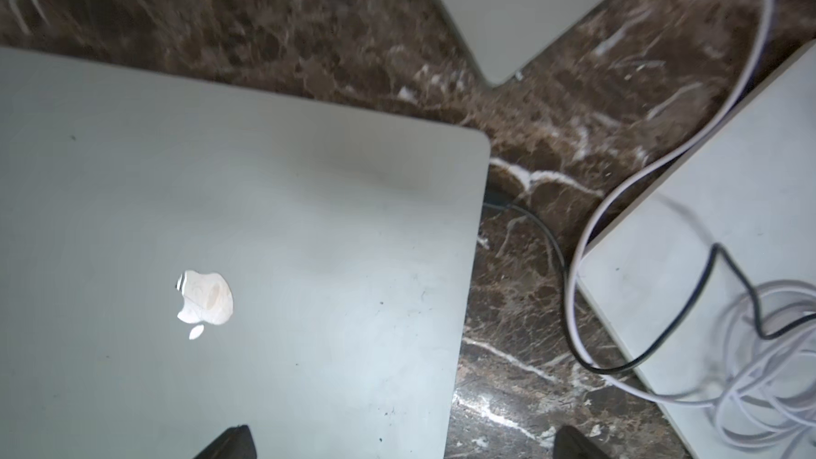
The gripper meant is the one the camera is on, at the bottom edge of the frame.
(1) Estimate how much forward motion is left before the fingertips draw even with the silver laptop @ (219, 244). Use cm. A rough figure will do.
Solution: Roughly 9 cm
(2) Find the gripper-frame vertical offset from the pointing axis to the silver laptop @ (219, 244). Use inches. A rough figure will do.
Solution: 1 in up
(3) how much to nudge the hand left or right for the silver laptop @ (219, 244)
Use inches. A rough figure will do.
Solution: 4 in to the left
